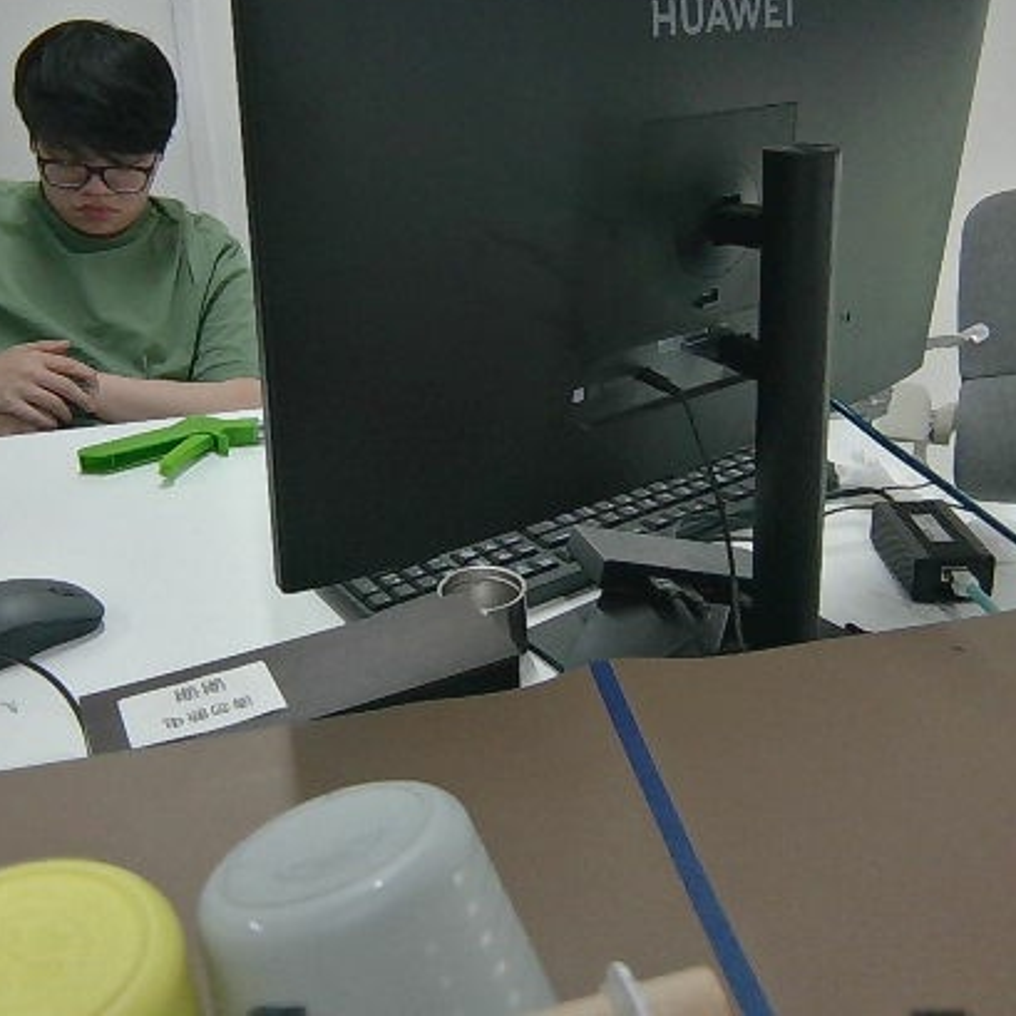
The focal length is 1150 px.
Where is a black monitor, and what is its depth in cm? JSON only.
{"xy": [500, 110], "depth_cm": 54.2}
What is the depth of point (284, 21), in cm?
47.2
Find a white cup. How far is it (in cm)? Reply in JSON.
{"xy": [363, 905], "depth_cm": 21.3}
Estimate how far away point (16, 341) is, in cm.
147.5
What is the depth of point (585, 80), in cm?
56.4
